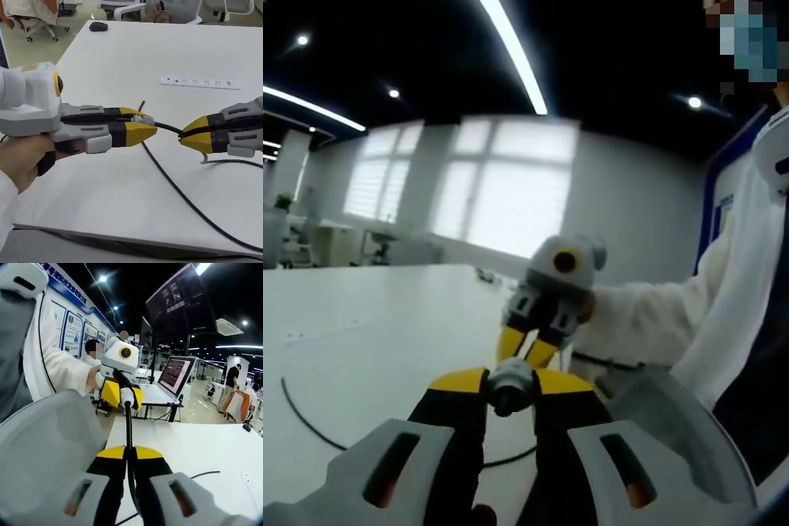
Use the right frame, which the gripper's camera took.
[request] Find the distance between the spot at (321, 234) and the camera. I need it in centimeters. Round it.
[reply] 212
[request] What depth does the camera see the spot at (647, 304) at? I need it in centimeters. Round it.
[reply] 32
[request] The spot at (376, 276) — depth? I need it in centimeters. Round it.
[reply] 100
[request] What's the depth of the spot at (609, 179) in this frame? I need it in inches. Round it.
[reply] 89
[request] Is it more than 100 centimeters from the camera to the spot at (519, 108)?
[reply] Yep
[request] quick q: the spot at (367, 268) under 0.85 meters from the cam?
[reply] Nope
